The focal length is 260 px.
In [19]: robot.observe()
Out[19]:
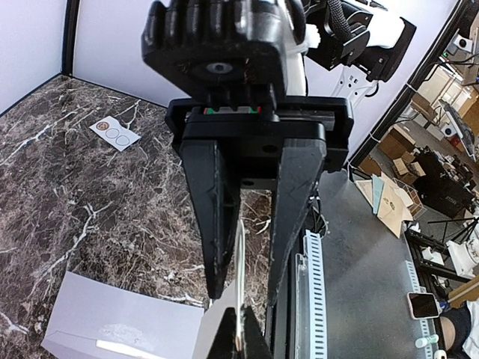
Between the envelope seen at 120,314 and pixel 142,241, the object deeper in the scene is pixel 142,241.
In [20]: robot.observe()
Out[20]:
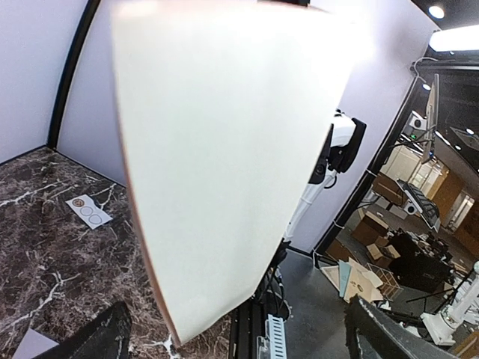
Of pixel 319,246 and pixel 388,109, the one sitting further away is pixel 319,246.
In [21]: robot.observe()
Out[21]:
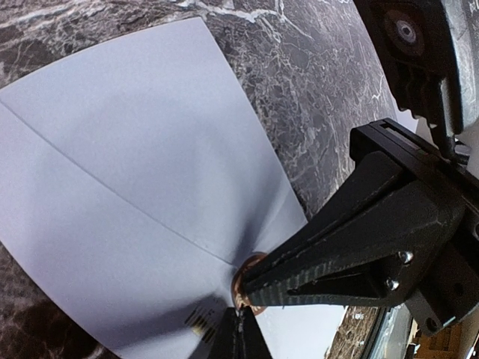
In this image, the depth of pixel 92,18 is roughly sixty-eight millimetres.
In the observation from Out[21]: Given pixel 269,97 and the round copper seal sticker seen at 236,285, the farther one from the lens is pixel 269,97.
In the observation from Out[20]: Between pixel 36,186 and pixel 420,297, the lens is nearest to pixel 36,186.
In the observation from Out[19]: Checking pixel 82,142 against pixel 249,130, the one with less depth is pixel 249,130.
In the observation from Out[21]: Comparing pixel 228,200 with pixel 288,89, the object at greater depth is pixel 288,89.
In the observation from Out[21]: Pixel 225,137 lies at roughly one hundred seven millimetres from the camera.
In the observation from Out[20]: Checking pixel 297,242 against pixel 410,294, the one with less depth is pixel 297,242.
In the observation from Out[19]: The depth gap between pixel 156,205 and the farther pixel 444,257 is two hundred nineteen millimetres.
